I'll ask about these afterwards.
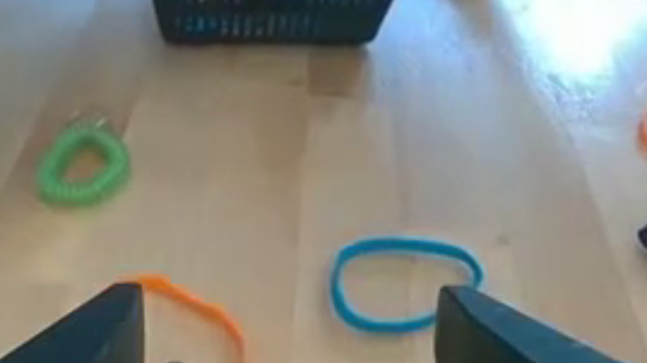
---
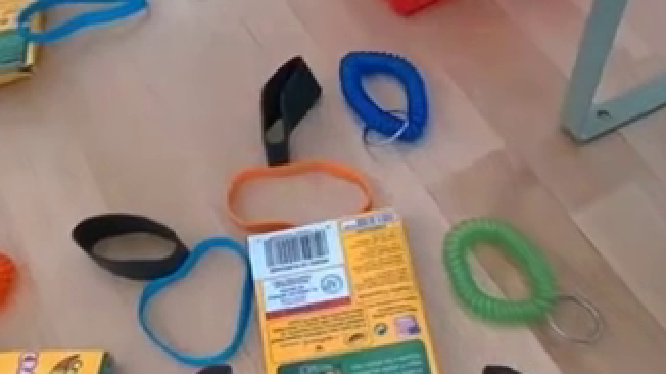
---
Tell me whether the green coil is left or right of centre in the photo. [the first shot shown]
Left.

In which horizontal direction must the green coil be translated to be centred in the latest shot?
Left.

